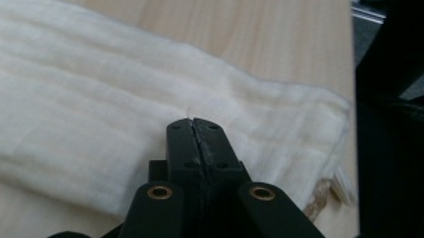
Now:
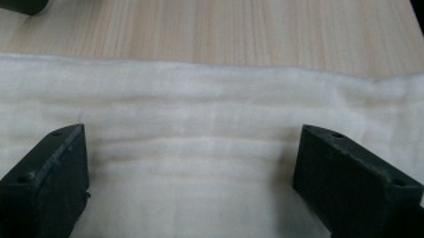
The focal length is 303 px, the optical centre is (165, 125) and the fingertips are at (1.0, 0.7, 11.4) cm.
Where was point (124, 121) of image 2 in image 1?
[27, 41]
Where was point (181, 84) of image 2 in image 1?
[84, 26]
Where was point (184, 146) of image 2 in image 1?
[70, 79]
